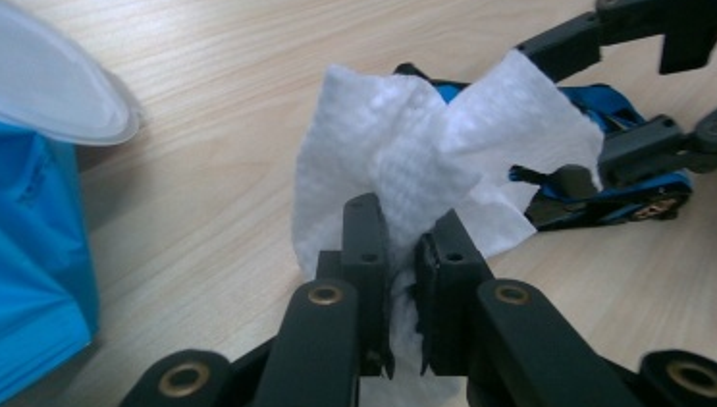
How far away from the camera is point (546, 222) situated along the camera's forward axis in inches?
6.65

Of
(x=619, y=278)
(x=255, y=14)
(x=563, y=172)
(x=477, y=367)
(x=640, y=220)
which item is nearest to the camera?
(x=477, y=367)

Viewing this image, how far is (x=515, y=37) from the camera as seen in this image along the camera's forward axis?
25.9cm

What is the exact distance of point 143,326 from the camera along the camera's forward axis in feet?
0.415

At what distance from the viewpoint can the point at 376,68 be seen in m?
0.215

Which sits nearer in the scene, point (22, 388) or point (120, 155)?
point (22, 388)

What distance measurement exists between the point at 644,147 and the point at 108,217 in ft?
0.588

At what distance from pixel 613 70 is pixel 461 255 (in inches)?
10.12

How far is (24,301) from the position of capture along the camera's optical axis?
89mm

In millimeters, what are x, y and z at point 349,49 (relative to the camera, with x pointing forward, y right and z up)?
(220, -5, 81)

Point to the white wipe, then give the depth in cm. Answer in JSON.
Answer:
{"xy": [428, 153], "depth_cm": 7.8}

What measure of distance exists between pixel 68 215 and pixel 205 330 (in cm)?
5.1

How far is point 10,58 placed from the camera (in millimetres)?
133

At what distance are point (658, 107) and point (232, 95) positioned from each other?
24.4cm

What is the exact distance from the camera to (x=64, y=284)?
0.337 ft

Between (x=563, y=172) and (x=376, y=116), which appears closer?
(x=376, y=116)

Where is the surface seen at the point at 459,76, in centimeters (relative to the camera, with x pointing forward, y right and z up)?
(22.6, 5.5, 6.9)

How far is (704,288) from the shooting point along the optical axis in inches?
7.09
